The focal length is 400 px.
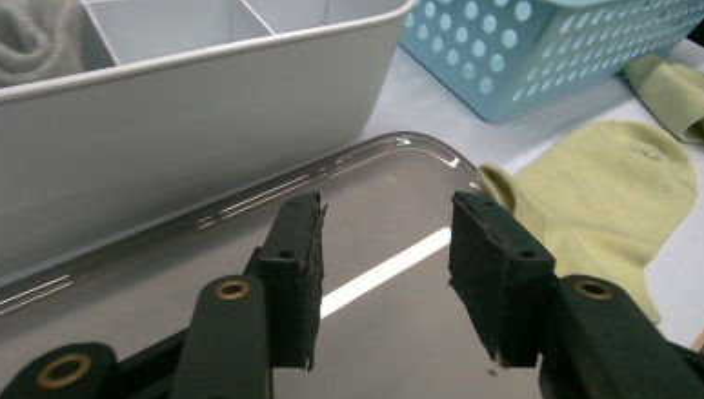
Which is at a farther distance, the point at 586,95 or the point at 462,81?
the point at 586,95

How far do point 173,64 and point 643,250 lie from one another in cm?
23.1

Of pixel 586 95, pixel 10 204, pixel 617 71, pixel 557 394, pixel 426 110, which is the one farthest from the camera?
pixel 617 71

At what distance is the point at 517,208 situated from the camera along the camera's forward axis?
0.200m

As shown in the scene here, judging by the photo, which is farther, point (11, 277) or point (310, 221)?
point (11, 277)

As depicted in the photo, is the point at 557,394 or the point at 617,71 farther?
the point at 617,71

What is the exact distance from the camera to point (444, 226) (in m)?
0.193

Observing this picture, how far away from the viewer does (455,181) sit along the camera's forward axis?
0.213 m

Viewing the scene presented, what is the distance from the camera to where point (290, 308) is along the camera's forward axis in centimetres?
7.4

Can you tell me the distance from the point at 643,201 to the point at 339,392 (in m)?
0.210

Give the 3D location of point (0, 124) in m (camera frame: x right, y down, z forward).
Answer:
(-0.087, -0.018, 0.096)

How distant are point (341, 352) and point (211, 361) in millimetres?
102

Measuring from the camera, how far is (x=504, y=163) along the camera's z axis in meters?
0.233

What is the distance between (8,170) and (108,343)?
0.209ft

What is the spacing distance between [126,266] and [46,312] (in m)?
0.028

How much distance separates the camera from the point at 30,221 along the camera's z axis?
4.86 inches

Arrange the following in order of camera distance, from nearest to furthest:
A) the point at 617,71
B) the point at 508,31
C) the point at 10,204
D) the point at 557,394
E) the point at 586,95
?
1. the point at 557,394
2. the point at 10,204
3. the point at 508,31
4. the point at 586,95
5. the point at 617,71

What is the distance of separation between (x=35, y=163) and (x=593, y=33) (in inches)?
10.99

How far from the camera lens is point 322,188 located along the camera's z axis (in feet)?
0.630

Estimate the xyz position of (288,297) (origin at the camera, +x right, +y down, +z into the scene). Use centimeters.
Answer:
(-1.2, 1.8, 7.3)

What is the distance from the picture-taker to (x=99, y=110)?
0.108 metres

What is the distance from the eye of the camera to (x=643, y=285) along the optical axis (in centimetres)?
19.6

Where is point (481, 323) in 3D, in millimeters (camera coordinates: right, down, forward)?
(28, 27, 85)
